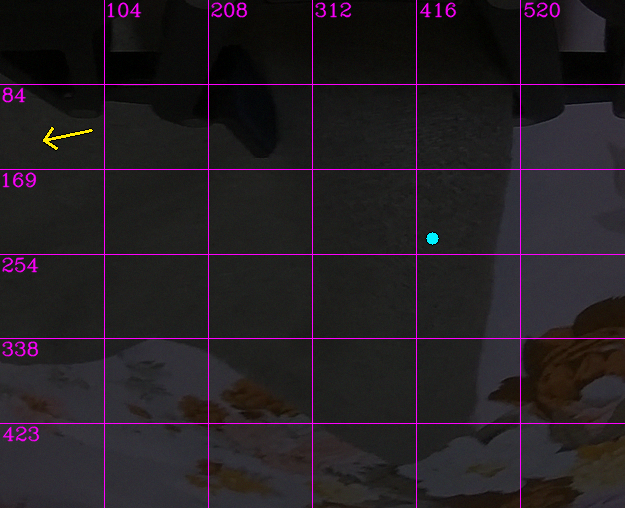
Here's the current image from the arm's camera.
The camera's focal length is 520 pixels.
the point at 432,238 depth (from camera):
5.6 inches
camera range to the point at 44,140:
6.1 inches
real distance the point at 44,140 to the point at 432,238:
5.1 inches
